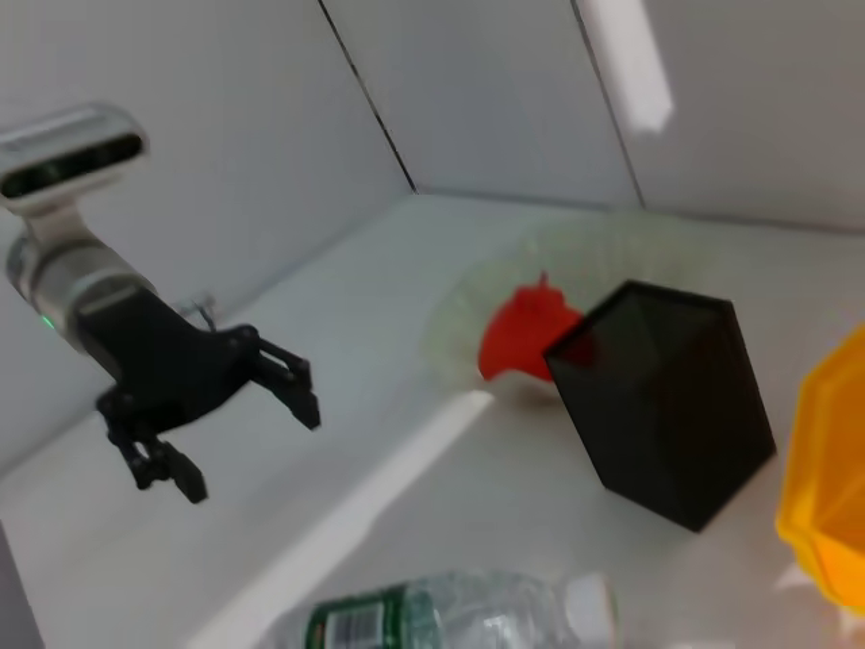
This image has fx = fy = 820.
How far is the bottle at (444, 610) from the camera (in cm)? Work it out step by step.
Actual size ≈ 16.8 cm
Edge pixels: (295, 610), (612, 610)
Size in the image = 612 - 295 = 317 px
Distance = focal length · actual size / size in the image = 820 · 16.8 / 317 = 43.5 cm
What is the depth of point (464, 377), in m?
0.586
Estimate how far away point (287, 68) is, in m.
0.969
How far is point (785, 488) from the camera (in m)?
0.344
